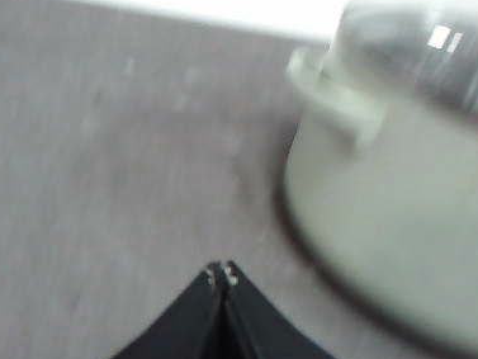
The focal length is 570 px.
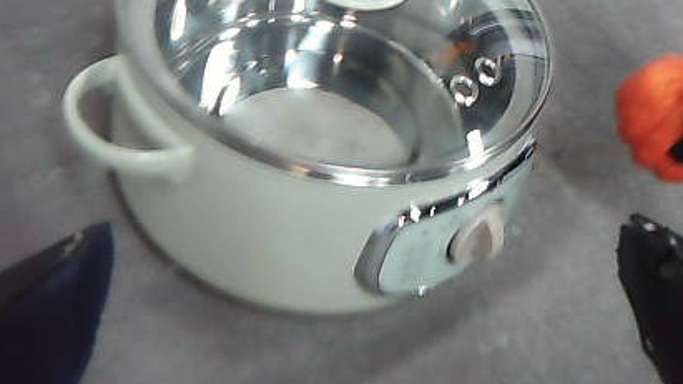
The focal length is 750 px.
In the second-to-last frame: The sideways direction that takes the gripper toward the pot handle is right.
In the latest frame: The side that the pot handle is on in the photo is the left.
